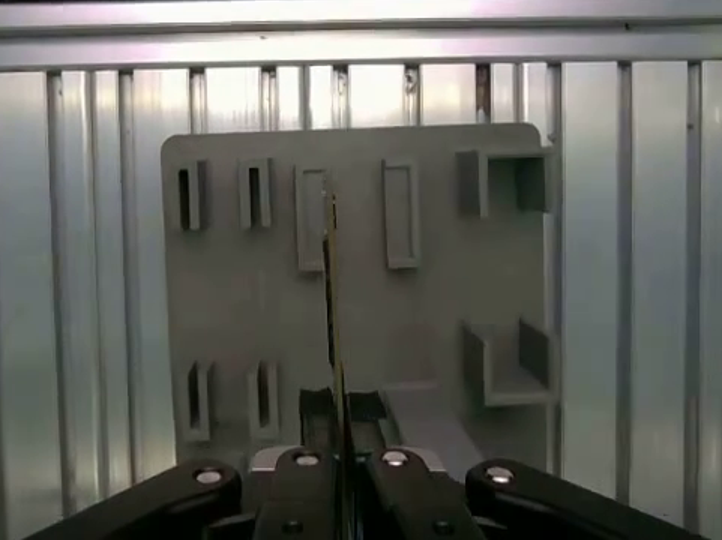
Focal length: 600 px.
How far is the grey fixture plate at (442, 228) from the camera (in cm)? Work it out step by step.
Physical size ≈ 20.5 cm
Edge pixels: (170, 305), (542, 293)
Apparent size = √((542 - 170)² + (305 - 293)²) = 372 px
Distance = focal length · physical size / apparent size = 600 · 20.5 / 372 = 33.1 cm
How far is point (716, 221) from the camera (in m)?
0.332
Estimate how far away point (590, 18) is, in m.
0.328
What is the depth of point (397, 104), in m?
0.330
